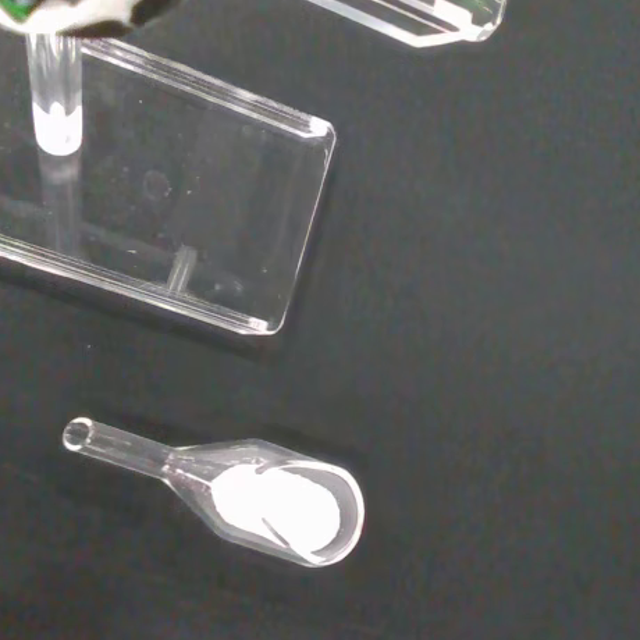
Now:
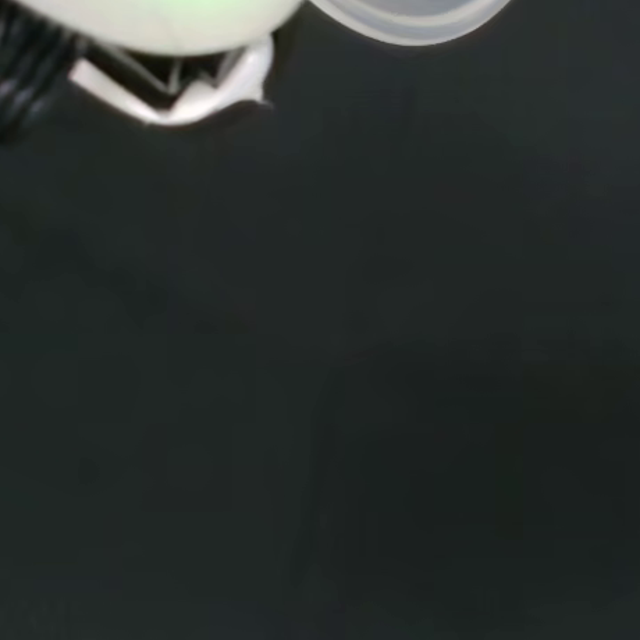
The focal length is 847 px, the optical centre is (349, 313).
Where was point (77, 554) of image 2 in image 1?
out of view
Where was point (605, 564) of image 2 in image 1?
out of view
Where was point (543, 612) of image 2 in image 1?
out of view
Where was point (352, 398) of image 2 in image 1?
out of view
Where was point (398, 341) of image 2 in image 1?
out of view
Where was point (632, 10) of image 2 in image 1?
out of view
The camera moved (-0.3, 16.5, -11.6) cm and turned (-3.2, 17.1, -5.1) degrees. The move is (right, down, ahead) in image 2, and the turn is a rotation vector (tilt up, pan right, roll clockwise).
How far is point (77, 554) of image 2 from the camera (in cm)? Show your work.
Match in image 1: out of view, so can't triangulate
Estimated depth ≈ 35.6 cm
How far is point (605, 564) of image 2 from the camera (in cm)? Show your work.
Match in image 1: out of view, so can't triangulate
Estimated depth ≈ 54.1 cm
